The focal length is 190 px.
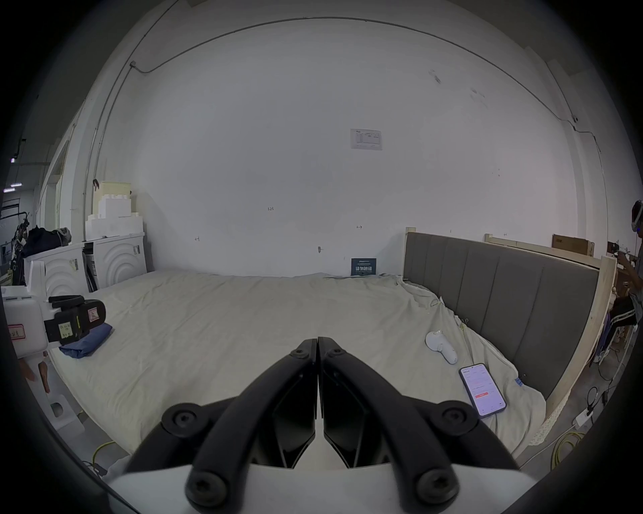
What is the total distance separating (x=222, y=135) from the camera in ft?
3.795

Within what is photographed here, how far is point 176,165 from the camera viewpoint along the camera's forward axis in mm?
1201

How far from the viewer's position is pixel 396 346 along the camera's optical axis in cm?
48.7

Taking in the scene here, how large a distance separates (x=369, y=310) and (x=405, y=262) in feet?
1.949

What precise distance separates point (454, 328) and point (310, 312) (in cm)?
52.8

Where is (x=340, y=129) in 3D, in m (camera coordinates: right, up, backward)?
(0.132, 0.902, -1.143)

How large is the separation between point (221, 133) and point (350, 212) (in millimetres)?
1197

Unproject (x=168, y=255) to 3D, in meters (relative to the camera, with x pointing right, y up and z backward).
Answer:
(-1.366, 0.015, -1.341)

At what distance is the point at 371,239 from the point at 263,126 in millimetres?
1150

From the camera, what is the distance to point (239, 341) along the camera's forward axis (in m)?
0.517

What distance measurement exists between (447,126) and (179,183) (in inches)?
89.33

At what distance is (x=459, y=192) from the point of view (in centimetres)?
117.8

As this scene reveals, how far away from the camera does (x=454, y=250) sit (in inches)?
24.53

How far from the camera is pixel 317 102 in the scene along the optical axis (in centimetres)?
110.3

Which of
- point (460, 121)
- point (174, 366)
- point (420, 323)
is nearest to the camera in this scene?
point (174, 366)

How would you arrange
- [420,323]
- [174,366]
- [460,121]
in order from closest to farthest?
[174,366], [420,323], [460,121]

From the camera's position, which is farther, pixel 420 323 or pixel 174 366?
pixel 420 323

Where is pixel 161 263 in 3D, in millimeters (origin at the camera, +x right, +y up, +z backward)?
(-1480, -59, -1356)

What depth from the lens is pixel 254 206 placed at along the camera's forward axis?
1256 millimetres

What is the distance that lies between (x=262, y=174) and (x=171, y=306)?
3.297 ft

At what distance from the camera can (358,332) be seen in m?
0.574

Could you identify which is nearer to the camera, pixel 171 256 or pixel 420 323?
pixel 420 323

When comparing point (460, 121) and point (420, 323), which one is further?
point (460, 121)
